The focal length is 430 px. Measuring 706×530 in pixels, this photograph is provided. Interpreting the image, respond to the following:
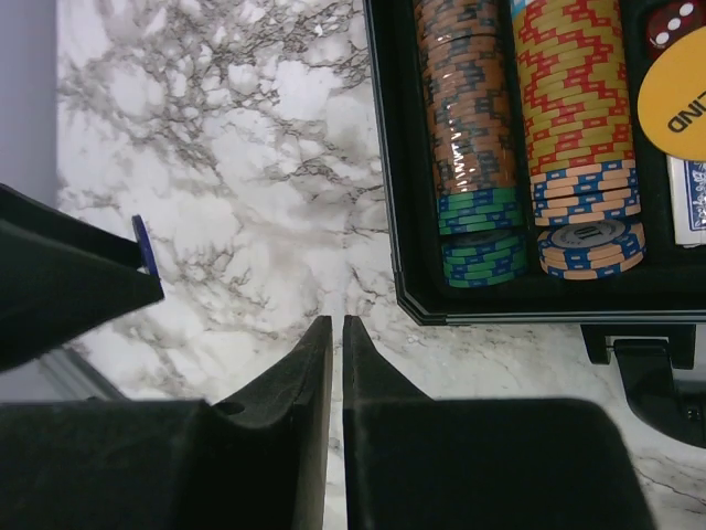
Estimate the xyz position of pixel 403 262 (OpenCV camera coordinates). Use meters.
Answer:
(0.023, -0.002, 0.211)

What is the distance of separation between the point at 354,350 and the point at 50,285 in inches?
6.17

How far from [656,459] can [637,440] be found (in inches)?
0.42

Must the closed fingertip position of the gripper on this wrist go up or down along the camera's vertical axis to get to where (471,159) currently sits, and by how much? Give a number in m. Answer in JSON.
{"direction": "up", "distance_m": 0.067}

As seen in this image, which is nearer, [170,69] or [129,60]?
[170,69]

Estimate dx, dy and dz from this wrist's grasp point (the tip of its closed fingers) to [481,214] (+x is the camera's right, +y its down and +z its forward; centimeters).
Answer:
(6.1, -4.3, 4.0)

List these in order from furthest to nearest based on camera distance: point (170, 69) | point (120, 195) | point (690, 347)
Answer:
point (120, 195), point (170, 69), point (690, 347)

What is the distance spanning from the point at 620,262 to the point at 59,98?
2.211 ft

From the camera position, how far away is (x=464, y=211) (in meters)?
0.193

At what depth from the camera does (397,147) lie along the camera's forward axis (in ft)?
0.702

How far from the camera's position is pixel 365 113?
10.87 inches

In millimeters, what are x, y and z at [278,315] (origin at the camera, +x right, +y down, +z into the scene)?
(-61, 38, 343)

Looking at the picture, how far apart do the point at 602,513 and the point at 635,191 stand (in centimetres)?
17.1

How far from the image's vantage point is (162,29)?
405mm

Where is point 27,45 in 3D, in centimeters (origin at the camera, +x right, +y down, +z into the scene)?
(-44.2, -29.7, 57.6)

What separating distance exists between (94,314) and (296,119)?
0.615ft

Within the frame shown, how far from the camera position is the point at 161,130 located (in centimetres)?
42.2

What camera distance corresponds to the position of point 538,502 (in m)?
0.029

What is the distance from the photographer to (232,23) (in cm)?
34.6

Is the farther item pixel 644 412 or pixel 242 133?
pixel 242 133

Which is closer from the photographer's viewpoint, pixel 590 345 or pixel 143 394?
pixel 590 345

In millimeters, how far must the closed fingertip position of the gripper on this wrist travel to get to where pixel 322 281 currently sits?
163

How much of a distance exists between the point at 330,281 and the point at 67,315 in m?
0.159

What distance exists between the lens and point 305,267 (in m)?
0.321

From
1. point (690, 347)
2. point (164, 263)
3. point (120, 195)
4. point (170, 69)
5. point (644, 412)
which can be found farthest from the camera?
point (120, 195)

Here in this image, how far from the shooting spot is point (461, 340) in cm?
25.0

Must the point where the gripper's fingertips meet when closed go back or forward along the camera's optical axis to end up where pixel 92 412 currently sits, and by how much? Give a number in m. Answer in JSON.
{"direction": "back", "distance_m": 0.115}
